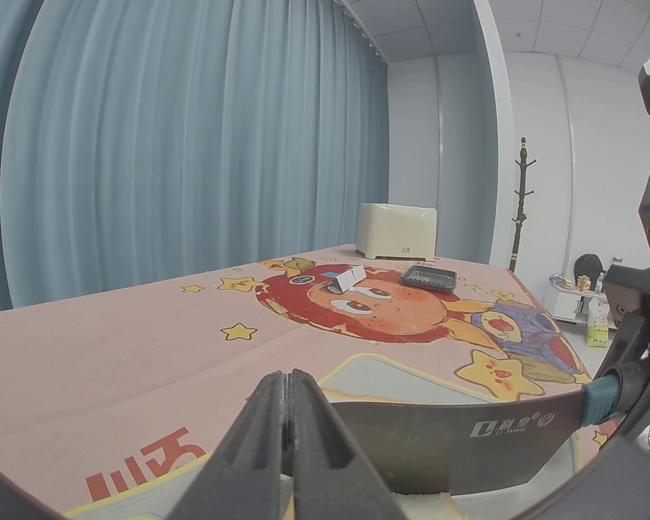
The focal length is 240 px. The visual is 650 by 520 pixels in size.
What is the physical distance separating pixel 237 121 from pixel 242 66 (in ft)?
1.00

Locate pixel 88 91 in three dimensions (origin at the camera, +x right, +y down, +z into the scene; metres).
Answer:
(-0.715, -0.543, 0.423)

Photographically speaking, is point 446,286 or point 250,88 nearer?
point 446,286

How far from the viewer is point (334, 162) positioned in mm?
1765

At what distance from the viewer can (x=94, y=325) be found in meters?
0.18

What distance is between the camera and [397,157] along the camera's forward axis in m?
2.78

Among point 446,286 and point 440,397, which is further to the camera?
point 446,286

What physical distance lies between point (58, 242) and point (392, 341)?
0.88 meters

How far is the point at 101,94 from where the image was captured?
47.5 cm

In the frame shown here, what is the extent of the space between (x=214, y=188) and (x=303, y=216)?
26.39 inches

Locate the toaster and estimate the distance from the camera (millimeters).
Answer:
(395, 231), 693 millimeters

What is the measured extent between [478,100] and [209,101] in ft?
9.13

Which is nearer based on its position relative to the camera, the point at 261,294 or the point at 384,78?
the point at 261,294

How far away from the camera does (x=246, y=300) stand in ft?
1.06

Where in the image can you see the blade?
[436,446]

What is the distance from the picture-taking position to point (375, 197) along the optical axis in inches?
100.35

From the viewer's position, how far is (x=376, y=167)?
2.48 metres

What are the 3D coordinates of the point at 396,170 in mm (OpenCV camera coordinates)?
(894, -1065, 2822)

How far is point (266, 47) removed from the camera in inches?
40.43
